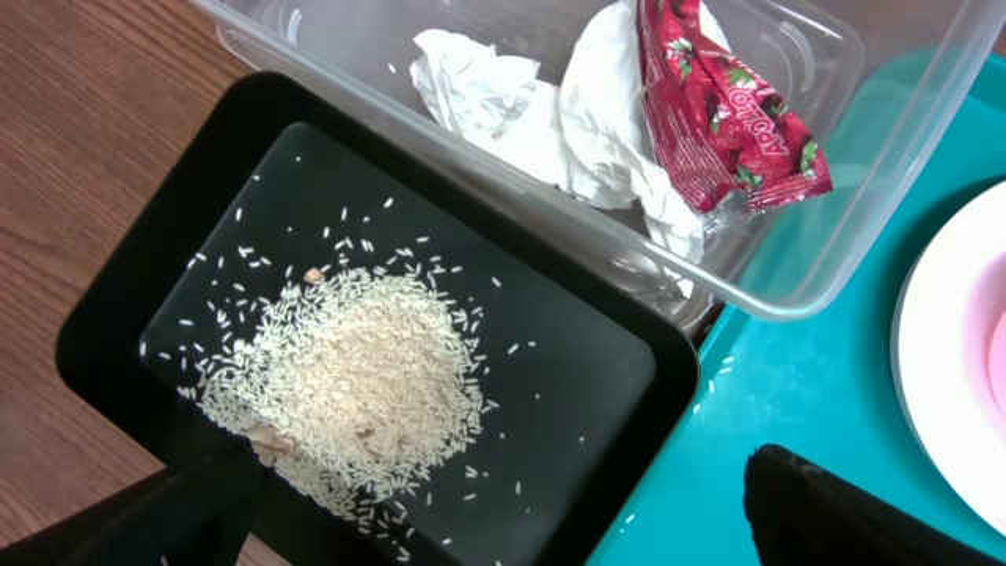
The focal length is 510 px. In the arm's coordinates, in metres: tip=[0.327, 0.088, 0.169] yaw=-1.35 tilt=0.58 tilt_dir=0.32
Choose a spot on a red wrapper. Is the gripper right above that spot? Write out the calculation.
Red wrapper: pixel (734, 143)
Spot straight below the gripper: (525, 389)
Gap right in the picture ≈ 0.087 m
Gap up in the picture ≈ 0.105 m
Picture right, in the arm's axes = (cos(yaw), sin(yaw)) = (cos(-1.35), sin(-1.35)) = (0.219, -0.976)
Picture up, in the arm's axes = (-sin(yaw), cos(yaw)) = (0.976, 0.219)
Move = gap right · picture right + gap up · picture up = 0.087 · (0.219, -0.976) + 0.105 · (0.976, 0.219) = (0.122, -0.062) m
New position = tip + move = (0.327, 0.088) + (0.122, -0.062) = (0.449, 0.026) m
Length of the move = √(0.122² + (-0.062)²) = 0.137 m
Lined up (within 0.02 m)? 0.137 ≥ 0.02, so no
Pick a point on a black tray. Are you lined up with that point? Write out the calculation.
Black tray: pixel (588, 319)
Spot straight below the gripper: (525, 389)
Gap right in the picture ≈ 0.033 m
Gap up in the picture ≈ 0.036 m
Picture right, in the arm's axes = (cos(yaw), sin(yaw)) = (cos(-1.35), sin(-1.35)) = (0.219, -0.976)
Picture up, in the arm's axes = (-sin(yaw), cos(yaw)) = (0.976, 0.219)
Move = gap right · picture right + gap up · picture up = 0.033 · (0.219, -0.976) + 0.036 · (0.976, 0.219) = (0.042, -0.024) m
New position = tip + move = (0.327, 0.088) + (0.042, -0.024) = (0.369, 0.064) m
Length of the move = √(0.042² + (-0.024)²) = 0.048 m
Lined up (within 0.02 m)? 0.048 ≥ 0.02, so no
